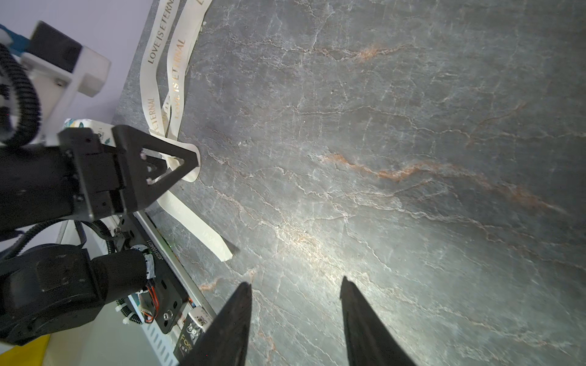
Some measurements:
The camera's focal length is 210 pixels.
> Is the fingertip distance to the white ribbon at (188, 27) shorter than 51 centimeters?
yes
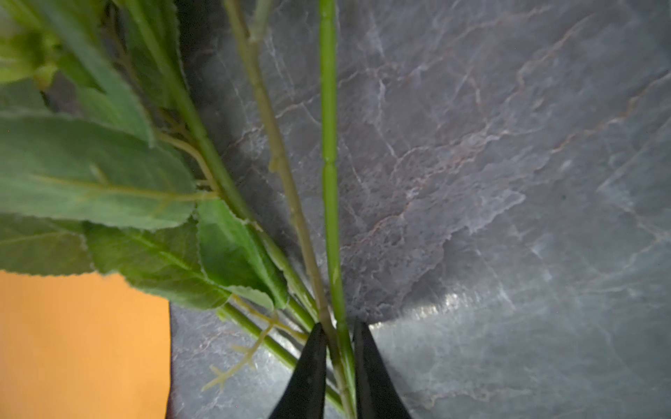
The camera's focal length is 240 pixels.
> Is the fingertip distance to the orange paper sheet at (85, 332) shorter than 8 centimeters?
no
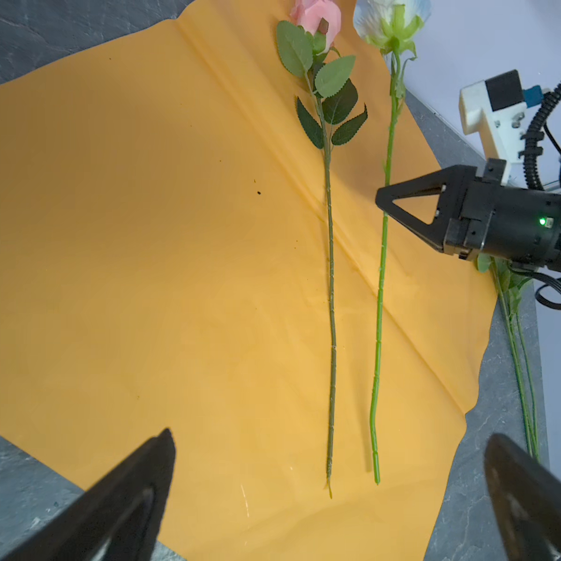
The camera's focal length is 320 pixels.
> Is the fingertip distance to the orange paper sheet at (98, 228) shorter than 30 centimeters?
yes
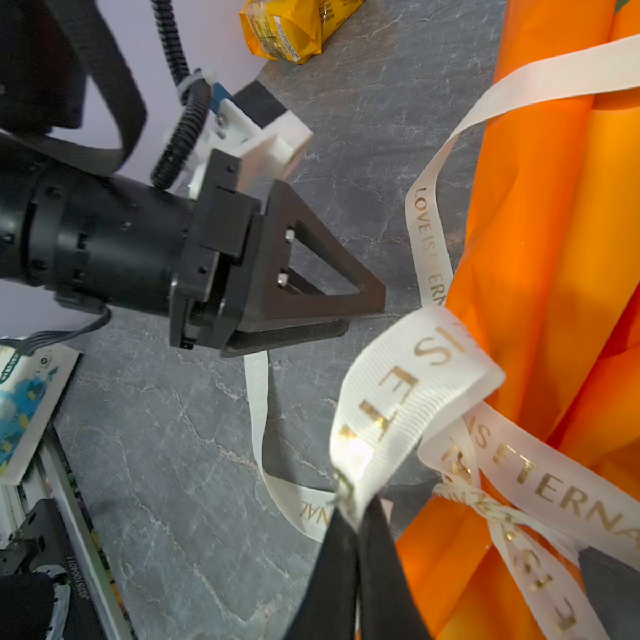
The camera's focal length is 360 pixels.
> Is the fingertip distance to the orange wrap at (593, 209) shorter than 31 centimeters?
yes
